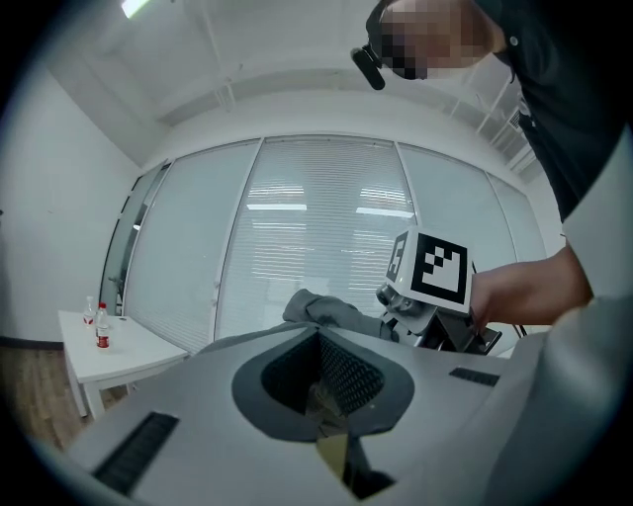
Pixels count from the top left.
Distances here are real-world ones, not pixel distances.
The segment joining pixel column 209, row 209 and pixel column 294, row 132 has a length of 93.8cm.
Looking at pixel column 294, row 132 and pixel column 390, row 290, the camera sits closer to pixel column 390, row 290.
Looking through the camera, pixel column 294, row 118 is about 116.6cm away.
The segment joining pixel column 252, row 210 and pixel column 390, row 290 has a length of 91.8cm.
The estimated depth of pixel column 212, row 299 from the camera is 70.0cm.
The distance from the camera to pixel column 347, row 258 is 75.7cm.
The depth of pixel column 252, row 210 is 86.9cm.
